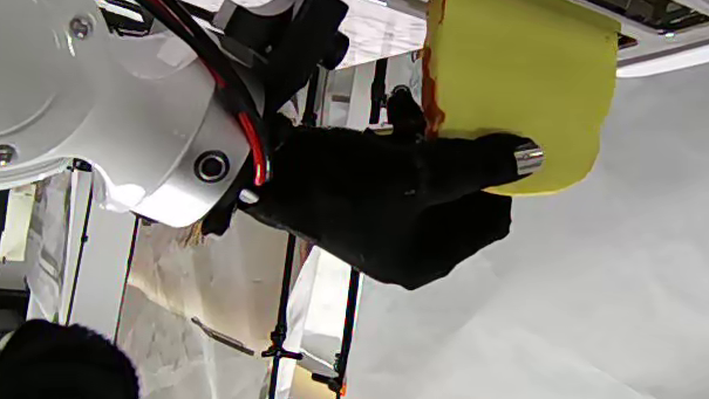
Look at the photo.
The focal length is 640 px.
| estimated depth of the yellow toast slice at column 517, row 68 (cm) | 29.4 |
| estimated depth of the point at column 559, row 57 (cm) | 29.7 |
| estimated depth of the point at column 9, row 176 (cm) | 21.0 |
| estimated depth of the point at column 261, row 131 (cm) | 25.1 |
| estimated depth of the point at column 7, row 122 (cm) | 20.3 |
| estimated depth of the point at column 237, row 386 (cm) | 178.5 |
